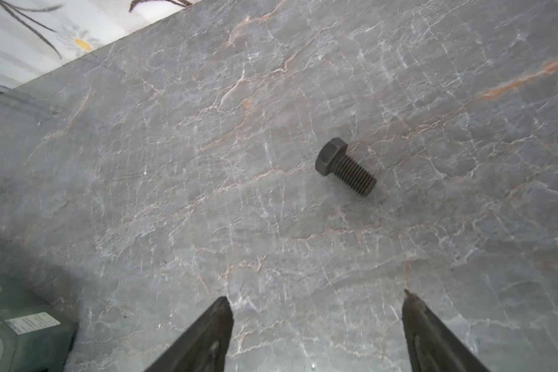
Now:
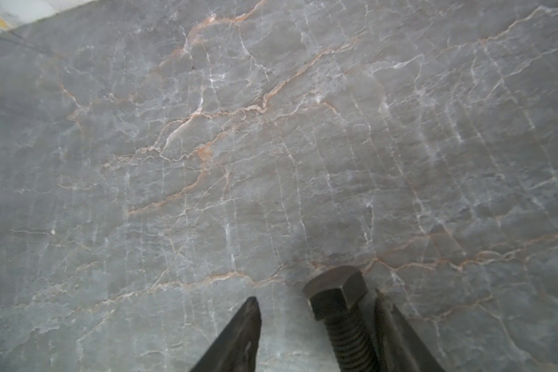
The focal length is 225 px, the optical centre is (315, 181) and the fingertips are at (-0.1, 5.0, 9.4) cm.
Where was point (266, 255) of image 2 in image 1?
[292, 155]
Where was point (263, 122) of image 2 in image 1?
[286, 78]
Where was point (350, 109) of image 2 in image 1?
[340, 60]
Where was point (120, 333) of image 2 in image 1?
[198, 222]
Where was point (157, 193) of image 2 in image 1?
[217, 134]
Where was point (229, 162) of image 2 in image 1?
[264, 106]
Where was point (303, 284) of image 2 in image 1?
[315, 166]
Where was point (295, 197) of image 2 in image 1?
[308, 118]
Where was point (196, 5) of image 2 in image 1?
[235, 12]
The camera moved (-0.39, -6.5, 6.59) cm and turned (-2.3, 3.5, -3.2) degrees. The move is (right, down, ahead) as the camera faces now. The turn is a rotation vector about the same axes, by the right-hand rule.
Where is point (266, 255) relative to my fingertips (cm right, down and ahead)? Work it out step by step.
Same point in image 1: (292, 155)
Lens distortion: small
With the camera's turn undone = (292, 155) rotated by (2.3, -3.5, 3.2) degrees = (280, 144)
Shift in y = 144 - 255 = -111 px
Pixels from centre = 144 - 181 = -37 px
Depth = (focal length · move down - pixels from centre · move ahead) / shift = (225 · (-6.5) - (-37) · 6.59) / (-111) = (-1462.5 - (-243.83)) / (-111) = -1218.67 / (-111) = 11.0 cm
Right of the camera ≈ -2.4 cm
Down from the camera ≈ 3.4 cm
From the fingertips = (right, down, depth) - fingertips = (-2.4, 3.4, 11.0) - (-0.1, 5.0, 9.4) = (-2.3, -1.6, 1.6) cm
Between the fingers? no
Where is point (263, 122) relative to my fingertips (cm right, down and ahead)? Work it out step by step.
Same point in image 1: (286, 78)
Lens distortion: small, but non-square pixels can throw off triangulation
Depth ≈ 13.2 cm
Right of the camera ≈ -3.0 cm
Down from the camera ≈ -3.2 cm
From the fingertips = (right, down, depth) - fingertips = (-3.0, -3.2, 13.2) - (-0.1, 5.0, 9.4) = (-2.9, -8.2, 3.8) cm
Between the fingers? no
